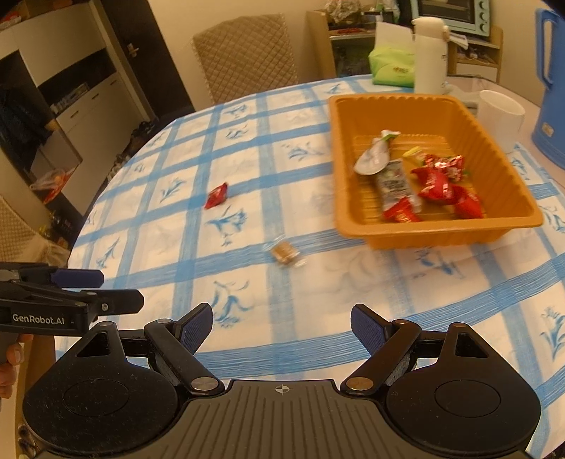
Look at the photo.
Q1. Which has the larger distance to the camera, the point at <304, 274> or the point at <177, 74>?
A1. The point at <177, 74>

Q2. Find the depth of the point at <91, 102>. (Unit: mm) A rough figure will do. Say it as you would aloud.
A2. One thousand seven hundred forty-nine millimetres

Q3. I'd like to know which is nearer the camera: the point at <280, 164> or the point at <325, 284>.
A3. The point at <325, 284>

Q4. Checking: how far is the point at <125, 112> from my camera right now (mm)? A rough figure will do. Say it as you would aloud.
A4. Two thousand three hundred four millimetres

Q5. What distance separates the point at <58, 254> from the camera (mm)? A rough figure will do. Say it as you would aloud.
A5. One thousand one hundred ninety-nine millimetres

